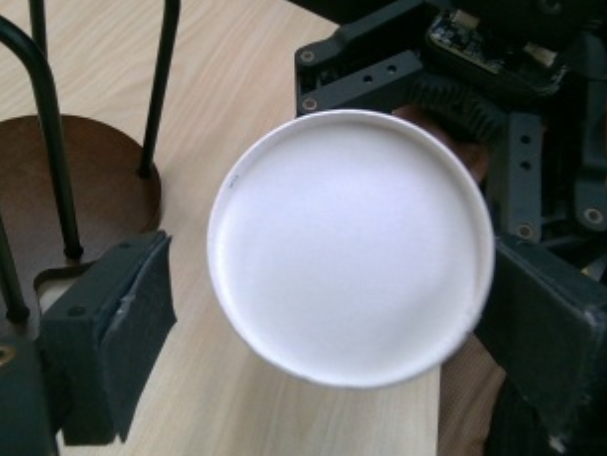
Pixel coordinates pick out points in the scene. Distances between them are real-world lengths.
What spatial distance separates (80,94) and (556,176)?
0.918ft

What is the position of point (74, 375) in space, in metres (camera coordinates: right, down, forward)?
(-0.036, 0.023, 0.066)

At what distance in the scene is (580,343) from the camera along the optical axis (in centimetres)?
6.3

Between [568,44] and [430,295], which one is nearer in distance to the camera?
[430,295]

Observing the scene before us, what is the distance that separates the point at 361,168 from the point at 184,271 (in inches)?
6.61

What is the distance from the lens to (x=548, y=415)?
0.227ft

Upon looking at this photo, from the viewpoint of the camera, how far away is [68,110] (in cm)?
27.0

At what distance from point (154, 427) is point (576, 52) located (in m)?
0.22

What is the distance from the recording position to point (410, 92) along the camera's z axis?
16.3cm

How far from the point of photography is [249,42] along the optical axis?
39.1 cm

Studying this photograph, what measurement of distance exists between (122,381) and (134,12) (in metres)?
0.37

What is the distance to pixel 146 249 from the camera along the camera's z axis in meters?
0.09

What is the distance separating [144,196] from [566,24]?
0.20 metres

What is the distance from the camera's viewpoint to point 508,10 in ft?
0.47

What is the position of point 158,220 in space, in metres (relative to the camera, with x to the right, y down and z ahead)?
(-0.083, -0.005, 0.243)

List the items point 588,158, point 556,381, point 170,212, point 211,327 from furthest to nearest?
point 170,212 > point 211,327 > point 588,158 > point 556,381

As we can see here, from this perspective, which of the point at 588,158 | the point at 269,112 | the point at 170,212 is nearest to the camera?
the point at 588,158

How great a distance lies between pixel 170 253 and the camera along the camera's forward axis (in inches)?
9.25

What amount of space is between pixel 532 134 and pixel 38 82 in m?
0.16

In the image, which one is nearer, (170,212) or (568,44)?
(568,44)

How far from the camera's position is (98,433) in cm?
6.9

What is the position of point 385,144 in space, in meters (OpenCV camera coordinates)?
(0.016, -0.016, 0.085)

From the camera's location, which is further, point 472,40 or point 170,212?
point 170,212
